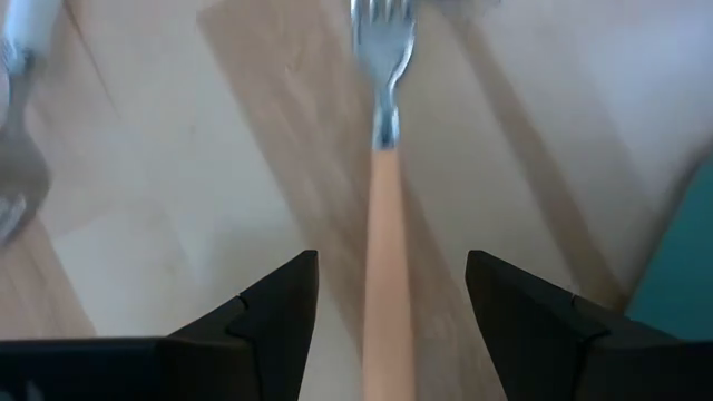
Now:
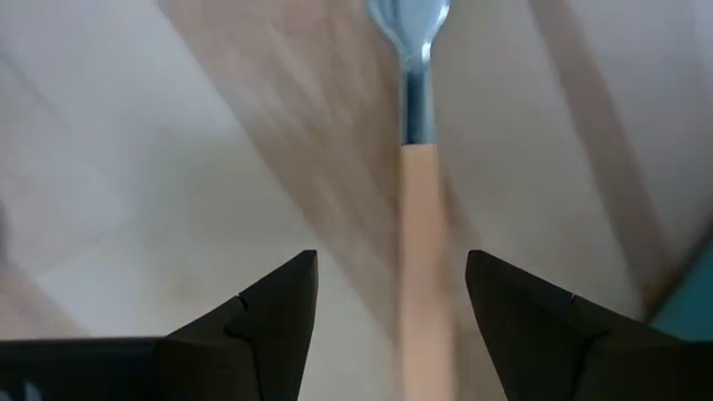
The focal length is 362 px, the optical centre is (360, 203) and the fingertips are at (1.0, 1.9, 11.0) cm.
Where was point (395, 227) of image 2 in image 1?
[364, 223]
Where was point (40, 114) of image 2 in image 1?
[103, 104]
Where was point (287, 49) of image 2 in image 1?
[295, 80]
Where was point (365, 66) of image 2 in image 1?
[350, 97]
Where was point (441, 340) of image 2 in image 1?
[404, 343]
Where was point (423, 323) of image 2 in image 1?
[386, 324]
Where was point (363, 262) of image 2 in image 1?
[335, 255]
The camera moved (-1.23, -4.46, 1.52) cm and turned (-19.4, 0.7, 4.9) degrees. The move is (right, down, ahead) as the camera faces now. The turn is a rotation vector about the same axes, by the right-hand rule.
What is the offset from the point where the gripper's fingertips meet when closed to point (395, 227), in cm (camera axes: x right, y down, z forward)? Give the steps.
Match in image 1: (364, 223)
Lens distortion: small
Without the rotation = (364, 223) rotated by (19.4, -0.7, -4.9) degrees = (356, 97)
Disparity in y = 97 - 227 = -130 px
Pixels from centre = 97 - 203 = -106 px
Depth = (focal length * move down - pixels from centre * move ahead) / disparity = (362 * (-4.46) - (-106) * 1.52) / (-130) = (-1614.52 - (-161.12)) / (-130) = -1453.4 / (-130) = 11.2 cm
Right of the camera = (x - centre x) * depth / focal length = (395 - 360) * 11.2 / 362 = 1.1 cm
Down from the camera = (y - centre y) * depth / focal length = (227 - 203) * 11.2 / 362 = 0.7 cm
Offset = (right, down, depth) - fingertips = (1.1, 0.7, 11.2) - (1.0, 1.9, 11.0) = (0.1, -1.2, 0.2) cm
If I closed now, would that point be between the fingertips? maybe
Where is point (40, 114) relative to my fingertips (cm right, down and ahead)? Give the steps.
Match in image 1: (103, 104)
Lens distortion: small
Without the rotation = (103, 104) rotated by (19.4, -0.7, -4.9) degrees = (40, -21)
Disparity in y = -21 - 114 = -135 px
Pixels from centre = -21 - 203 = -224 px
Depth = (focal length * move down - pixels from centre * move ahead) / disparity = (362 * (-4.46) - (-224) * 1.52) / (-135) = (-1614.52 - (-340.48)) / (-135) = -1274.04 / (-135) = 9.4 cm
Right of the camera = (x - centre x) * depth / focal length = (40 - 360) * 9.4 / 362 = -8.3 cm
Down from the camera = (y - centre y) * depth / focal length = (114 - 203) * 9.4 / 362 = -2.3 cm
Offset = (right, down, depth) - fingertips = (-8.3, -2.3, 9.4) - (1.0, 1.9, 11.0) = (-9.3, -4.2, -1.6) cm
If I closed now, would that point be between the fingertips? no
